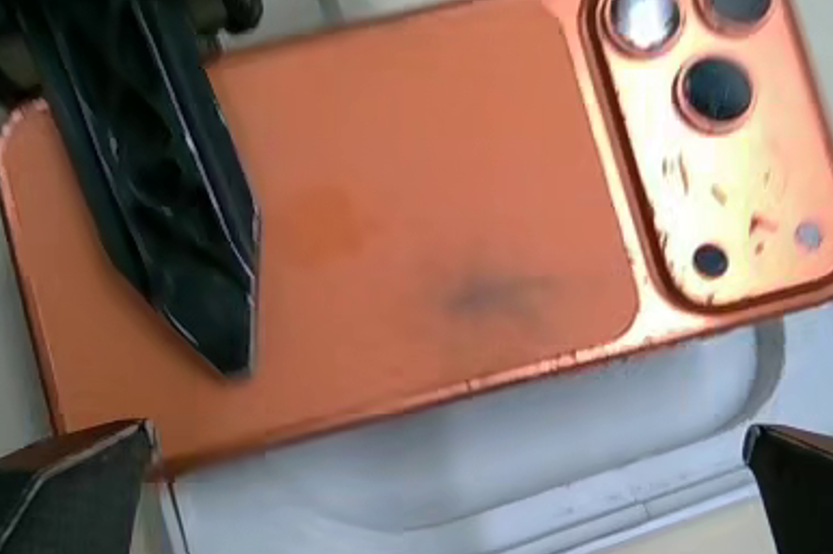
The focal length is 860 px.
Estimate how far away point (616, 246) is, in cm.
15.8
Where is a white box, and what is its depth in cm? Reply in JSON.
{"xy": [320, 542], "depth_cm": 18.8}
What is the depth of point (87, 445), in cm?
8.4
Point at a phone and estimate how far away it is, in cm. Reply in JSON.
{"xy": [568, 173], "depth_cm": 15.9}
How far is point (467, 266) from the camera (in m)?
0.15
